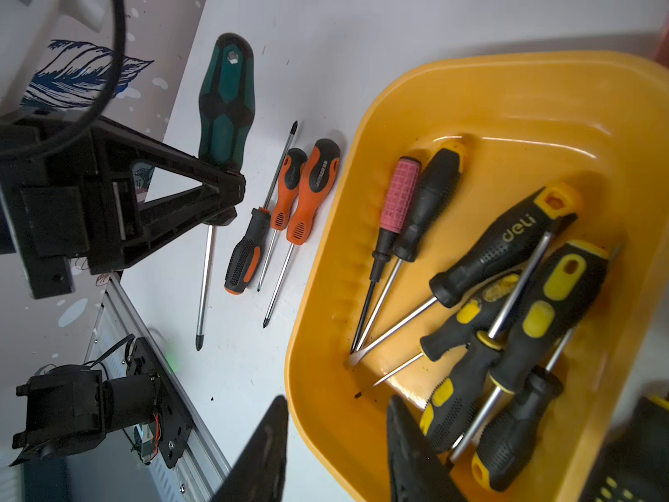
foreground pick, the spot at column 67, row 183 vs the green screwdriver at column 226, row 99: The spot at column 67, row 183
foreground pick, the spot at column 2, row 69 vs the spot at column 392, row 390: The spot at column 2, row 69
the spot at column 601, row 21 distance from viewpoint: 7.0 inches
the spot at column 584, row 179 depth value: 6.8 inches
